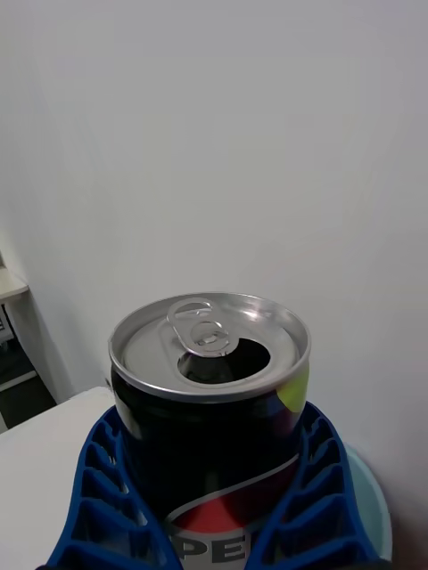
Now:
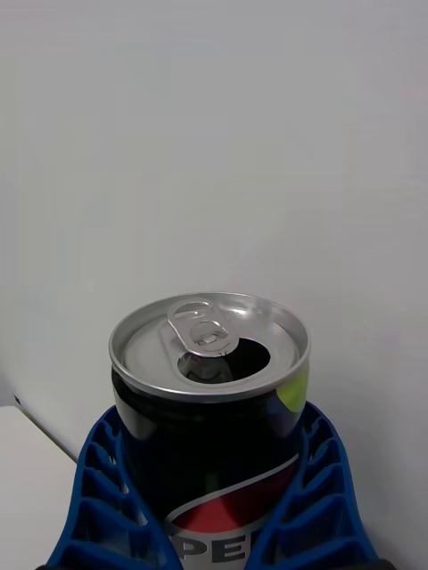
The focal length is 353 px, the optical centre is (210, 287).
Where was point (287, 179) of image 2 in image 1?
[297, 195]
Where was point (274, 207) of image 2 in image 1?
[290, 215]
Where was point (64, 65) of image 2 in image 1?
[150, 121]
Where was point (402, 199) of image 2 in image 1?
[368, 206]
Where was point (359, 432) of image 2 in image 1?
[359, 382]
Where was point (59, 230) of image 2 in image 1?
[144, 238]
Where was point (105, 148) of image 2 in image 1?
[178, 177]
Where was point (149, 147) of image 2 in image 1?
[207, 176]
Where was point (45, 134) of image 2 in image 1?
[135, 168]
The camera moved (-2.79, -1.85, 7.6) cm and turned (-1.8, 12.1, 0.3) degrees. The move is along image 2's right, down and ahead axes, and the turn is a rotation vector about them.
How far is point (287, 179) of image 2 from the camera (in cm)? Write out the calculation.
Match in image 1: (297, 195)
Lens distortion: small
Without the rotation = (297, 195) rotated by (1.8, -12.1, -0.3) degrees = (221, 186)
Parallax in x = 221 − 287 = -66 px
Pixels from centre = 221 − 210 = 11 px
Depth = (focal length × move right − pixels from centre × move ahead) / parallax = (353 × (-2.79) − 11 × 7.6) / (-66) = (-984.87 − 83.6) / (-66) = -1068.47 / (-66) = 16.2 cm
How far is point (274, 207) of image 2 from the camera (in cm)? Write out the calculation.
Match in image 1: (290, 215)
Lens distortion: small
Without the rotation = (290, 215) rotated by (1.8, -12.1, -0.3) degrees = (214, 205)
Parallax in x = 214 − 274 = -60 px
Pixels from centre = 214 − 210 = 4 px
Depth = (focal length × move right − pixels from centre × move ahead) / parallax = (353 × (-2.79) − 4 × 7.6) / (-60) = (-984.87 − 30.4) / (-60) = -1015.27 / (-60) = 16.9 cm
